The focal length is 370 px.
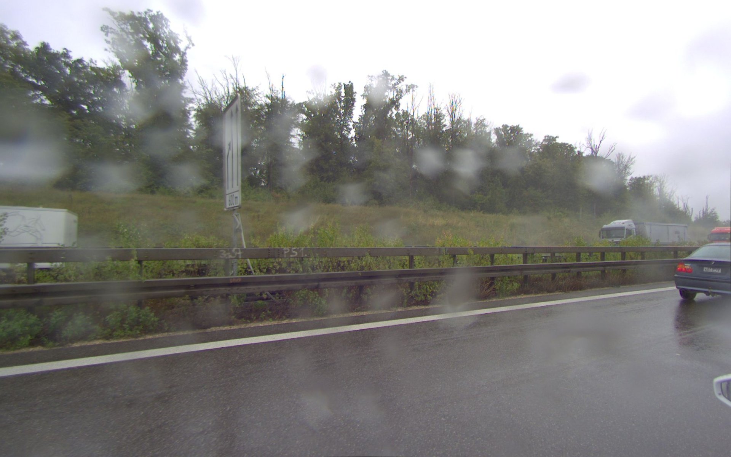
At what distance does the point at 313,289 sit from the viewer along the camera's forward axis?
7.08 metres

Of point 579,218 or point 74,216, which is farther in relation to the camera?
point 579,218

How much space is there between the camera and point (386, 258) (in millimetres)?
8187

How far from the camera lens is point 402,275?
8.12m

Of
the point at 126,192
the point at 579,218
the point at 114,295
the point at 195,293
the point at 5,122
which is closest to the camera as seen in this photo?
the point at 114,295

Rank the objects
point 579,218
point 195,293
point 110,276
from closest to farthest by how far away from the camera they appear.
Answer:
point 195,293, point 110,276, point 579,218

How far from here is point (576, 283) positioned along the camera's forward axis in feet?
35.7

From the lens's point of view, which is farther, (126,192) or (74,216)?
(126,192)

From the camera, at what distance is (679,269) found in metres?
8.71

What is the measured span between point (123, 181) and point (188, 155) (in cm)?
1161

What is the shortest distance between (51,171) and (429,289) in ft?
135

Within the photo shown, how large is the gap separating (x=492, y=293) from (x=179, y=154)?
4578 cm

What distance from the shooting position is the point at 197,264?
794 cm

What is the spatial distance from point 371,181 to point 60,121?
36.8m

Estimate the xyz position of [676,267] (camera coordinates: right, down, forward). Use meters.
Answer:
(7.13, 0.80, 8.67)

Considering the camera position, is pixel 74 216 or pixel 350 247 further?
pixel 74 216

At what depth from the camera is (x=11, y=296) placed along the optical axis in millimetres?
4879

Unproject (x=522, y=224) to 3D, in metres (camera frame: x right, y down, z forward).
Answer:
(21.96, -0.87, 53.36)

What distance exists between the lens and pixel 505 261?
33.5 feet

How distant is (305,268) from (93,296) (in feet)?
10.5

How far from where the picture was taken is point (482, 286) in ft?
30.8

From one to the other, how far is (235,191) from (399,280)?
3872 mm

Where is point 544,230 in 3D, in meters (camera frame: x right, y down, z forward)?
(25.00, -0.07, 53.28)
